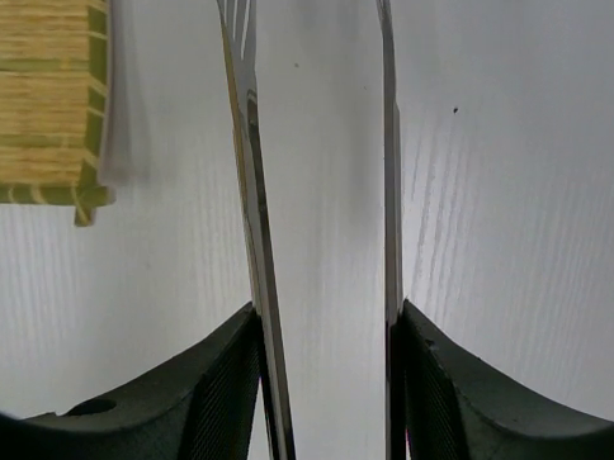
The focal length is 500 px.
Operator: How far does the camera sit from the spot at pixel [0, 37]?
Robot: It's 232 millimeters away.
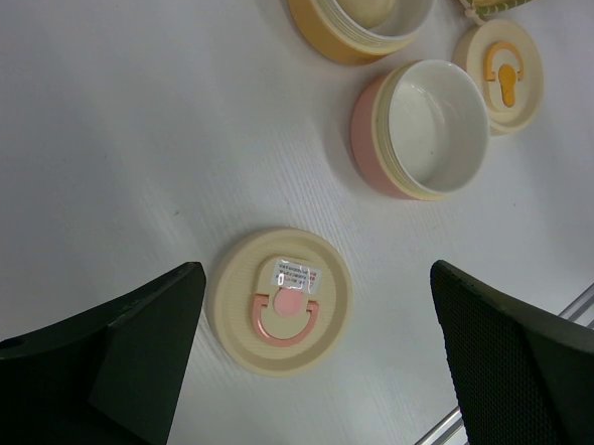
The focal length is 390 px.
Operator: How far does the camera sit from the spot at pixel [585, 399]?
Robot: It's 61 millimeters away.
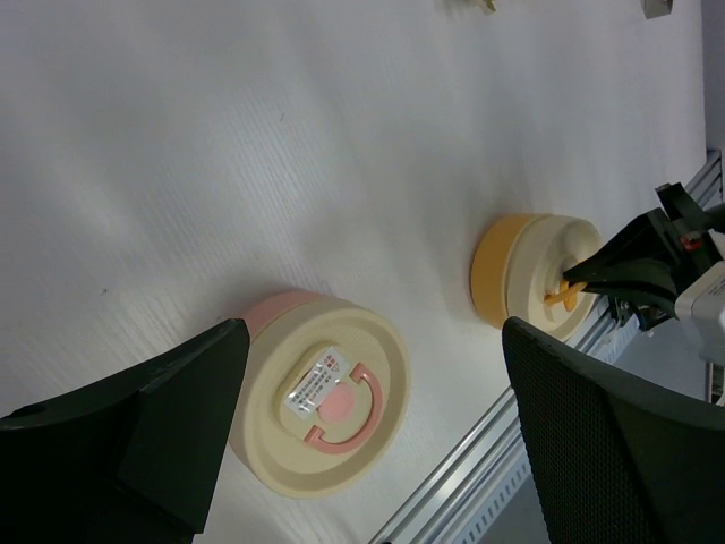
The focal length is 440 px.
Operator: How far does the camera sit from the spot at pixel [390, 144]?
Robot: It's 333 millimeters away.
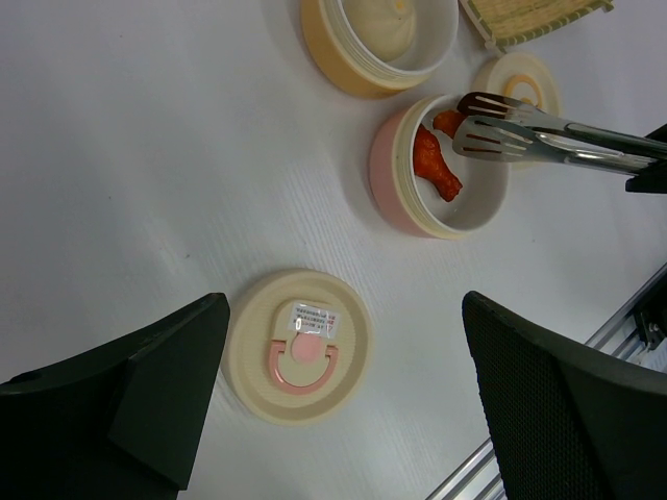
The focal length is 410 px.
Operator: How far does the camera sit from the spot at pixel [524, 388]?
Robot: It's 97 millimeters away.
